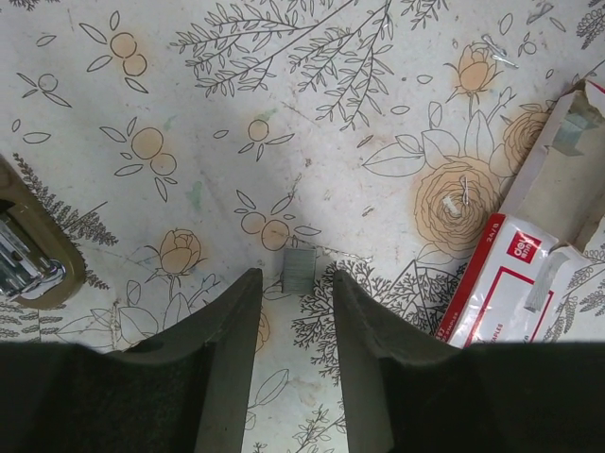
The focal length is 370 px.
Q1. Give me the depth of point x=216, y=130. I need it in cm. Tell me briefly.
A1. Roughly 14.3 cm from the viewpoint.

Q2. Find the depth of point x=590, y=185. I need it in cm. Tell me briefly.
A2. 15.2 cm.

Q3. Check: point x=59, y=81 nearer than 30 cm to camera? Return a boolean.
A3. True

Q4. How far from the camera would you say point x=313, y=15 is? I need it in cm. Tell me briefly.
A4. 14.0 cm.

